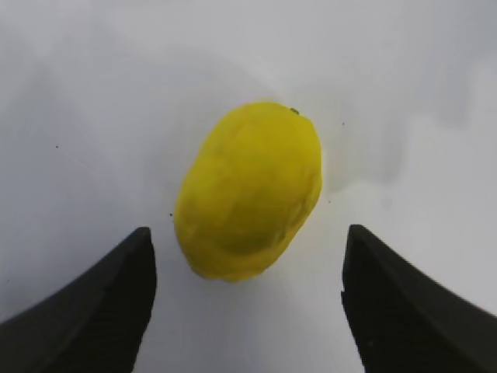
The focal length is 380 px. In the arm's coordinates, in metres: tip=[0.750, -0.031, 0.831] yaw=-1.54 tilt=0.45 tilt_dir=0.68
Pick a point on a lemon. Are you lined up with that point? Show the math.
Lemon: at (249, 190)
Going straight down, the gripper lands at: (250, 247)
Gap right in the picture ≈ 0.000 m
Gap up in the picture ≈ 0.019 m
Picture right, in the arm's axes = (cos(yaw), sin(yaw)) = (cos(-1.54), sin(-1.54)) = (0.031, -1.000)
Picture up, in the arm's axes = (-sin(yaw), cos(yaw)) = (1.000, 0.031)
Move = gap right × picture right + gap up × picture up = 0.000 × (0.031, -1.000) + 0.019 × (1.000, 0.031) = (0.019, 0.001) m
Goal = tip + move = (0.750, -0.031) + (0.019, 0.001) = (0.769, -0.030) m
Distance to move = √(0.019² + 0.001²) = 0.019 m
Lined up (within 0.02 m)? 0.019 < 0.02, so yes
